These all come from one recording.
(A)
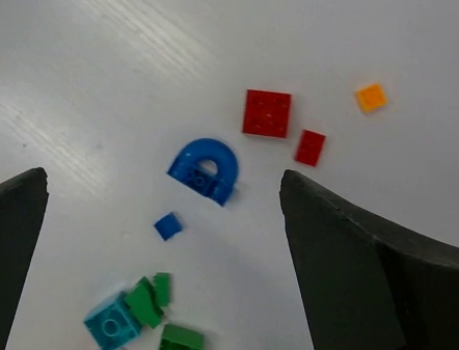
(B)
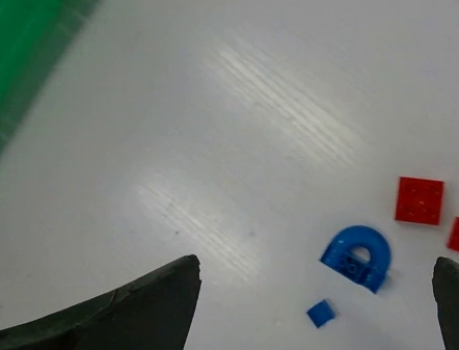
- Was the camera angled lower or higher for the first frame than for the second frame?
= lower
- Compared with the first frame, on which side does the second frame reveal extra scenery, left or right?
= left
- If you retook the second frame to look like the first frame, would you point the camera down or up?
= down
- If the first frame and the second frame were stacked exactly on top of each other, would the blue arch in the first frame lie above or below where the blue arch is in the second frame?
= above
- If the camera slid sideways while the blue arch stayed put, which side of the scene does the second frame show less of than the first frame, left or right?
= right
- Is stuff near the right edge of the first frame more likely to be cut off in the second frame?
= yes
